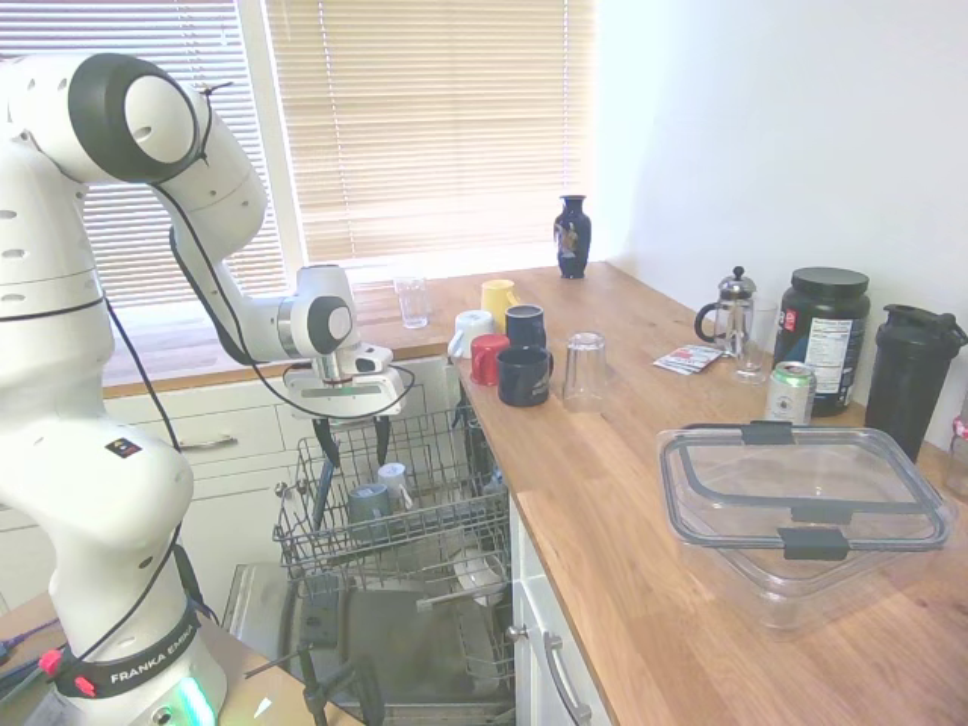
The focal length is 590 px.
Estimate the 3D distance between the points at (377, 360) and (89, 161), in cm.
50.2
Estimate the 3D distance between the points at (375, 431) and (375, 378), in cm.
10.1
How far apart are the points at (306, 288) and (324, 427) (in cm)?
26.5
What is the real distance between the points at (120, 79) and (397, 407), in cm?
60.4
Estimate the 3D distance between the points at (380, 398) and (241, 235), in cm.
36.9
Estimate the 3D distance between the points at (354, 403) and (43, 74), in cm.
60.7
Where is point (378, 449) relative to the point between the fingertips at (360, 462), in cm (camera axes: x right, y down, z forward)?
3.7, -2.5, -2.7
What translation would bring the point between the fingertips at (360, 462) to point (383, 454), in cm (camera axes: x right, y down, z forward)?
4.4, -1.7, -2.6
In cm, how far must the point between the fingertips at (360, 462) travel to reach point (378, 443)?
6.0
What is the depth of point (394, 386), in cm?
96.4
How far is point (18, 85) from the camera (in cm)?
48.8
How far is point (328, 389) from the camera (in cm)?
99.3
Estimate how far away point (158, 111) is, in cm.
49.7
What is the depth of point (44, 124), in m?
0.49
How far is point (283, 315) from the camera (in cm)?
84.1
